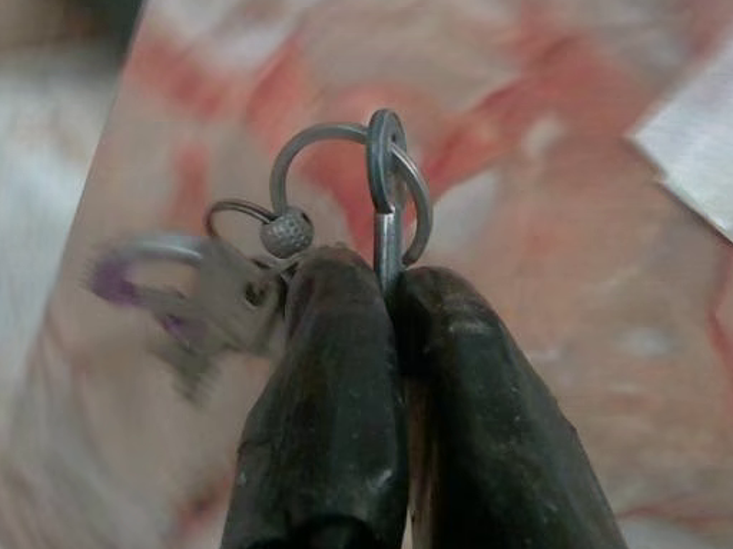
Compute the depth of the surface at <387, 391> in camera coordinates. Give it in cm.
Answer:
roughly 6.2 cm
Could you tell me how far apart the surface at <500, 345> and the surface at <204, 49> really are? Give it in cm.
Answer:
roughly 16.2 cm
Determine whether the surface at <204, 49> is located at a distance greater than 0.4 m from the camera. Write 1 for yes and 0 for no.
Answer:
0
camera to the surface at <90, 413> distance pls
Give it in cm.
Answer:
roughly 33.2 cm
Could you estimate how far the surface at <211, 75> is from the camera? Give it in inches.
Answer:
roughly 7.5 in
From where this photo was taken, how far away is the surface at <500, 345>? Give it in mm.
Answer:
roughly 69 mm
